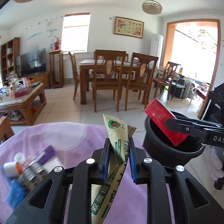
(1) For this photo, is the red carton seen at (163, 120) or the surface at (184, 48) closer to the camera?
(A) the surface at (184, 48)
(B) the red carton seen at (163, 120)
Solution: B
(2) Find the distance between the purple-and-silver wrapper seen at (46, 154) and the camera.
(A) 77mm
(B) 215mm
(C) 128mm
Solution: B
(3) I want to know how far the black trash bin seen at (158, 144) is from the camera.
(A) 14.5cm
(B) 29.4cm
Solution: B
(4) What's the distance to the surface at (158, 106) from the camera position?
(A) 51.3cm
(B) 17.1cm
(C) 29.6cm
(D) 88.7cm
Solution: B
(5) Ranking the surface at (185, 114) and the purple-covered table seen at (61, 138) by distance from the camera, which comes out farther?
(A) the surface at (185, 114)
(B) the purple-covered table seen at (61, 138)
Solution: A
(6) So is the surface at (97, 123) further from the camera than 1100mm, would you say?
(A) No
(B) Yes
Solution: B
